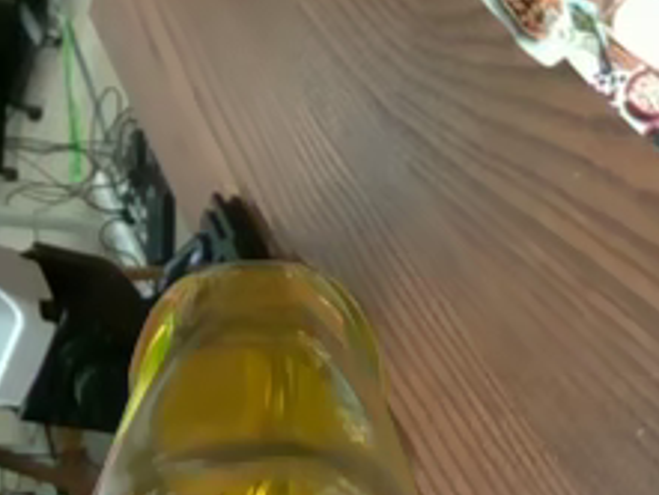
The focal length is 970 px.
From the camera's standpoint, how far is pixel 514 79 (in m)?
0.450

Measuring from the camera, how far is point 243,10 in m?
0.691

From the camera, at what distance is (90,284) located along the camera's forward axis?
1.506 ft

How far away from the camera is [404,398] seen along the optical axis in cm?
47.9

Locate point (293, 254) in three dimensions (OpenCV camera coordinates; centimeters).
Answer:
(-2.2, 0.5, 58.4)

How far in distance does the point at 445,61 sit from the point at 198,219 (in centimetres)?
27.2

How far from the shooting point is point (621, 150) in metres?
0.391

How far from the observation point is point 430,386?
46.3 cm

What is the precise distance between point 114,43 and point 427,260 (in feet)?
1.742

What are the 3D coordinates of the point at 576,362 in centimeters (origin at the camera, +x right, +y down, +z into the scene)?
(9.9, 4.7, 39.0)

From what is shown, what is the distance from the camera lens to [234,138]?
677 mm

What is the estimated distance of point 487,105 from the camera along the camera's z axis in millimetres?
461

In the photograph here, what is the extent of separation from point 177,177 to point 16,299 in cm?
32.7

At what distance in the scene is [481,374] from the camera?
0.435 m

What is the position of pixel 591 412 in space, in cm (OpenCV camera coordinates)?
(10.3, 6.5, 38.0)

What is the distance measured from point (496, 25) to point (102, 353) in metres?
0.241
